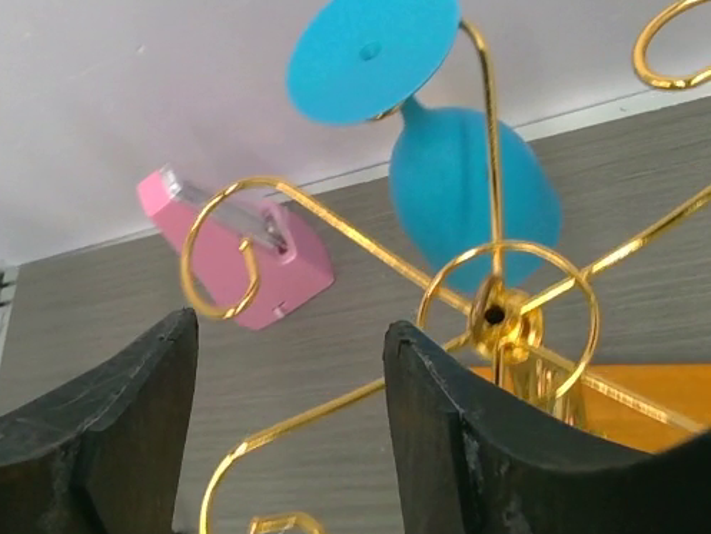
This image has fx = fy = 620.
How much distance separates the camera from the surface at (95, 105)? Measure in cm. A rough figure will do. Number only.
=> 54
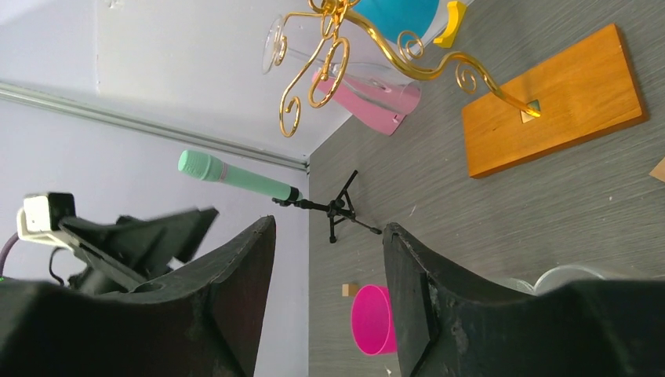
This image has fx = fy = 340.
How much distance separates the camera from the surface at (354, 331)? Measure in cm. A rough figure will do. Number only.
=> 44
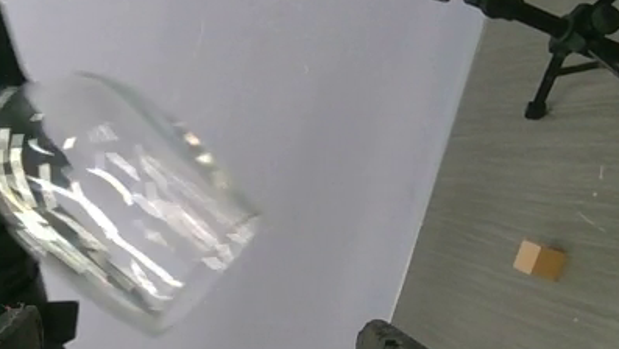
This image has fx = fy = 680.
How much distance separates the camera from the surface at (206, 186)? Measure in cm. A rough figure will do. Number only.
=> 21
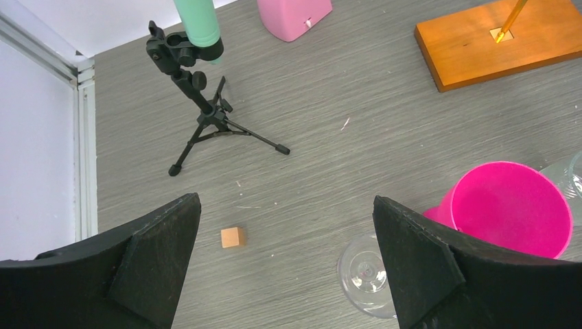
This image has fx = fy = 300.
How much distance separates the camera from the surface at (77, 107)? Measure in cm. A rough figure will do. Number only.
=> 60
